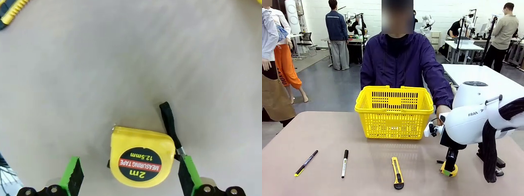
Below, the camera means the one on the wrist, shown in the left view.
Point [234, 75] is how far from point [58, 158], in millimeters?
193 mm.
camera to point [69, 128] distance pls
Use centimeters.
16.4 cm.
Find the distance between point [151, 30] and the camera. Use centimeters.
14.5 cm.
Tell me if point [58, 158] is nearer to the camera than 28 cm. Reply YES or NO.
YES.
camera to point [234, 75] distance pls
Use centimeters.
14.7 cm.
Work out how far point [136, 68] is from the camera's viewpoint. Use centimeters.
15.2 cm.
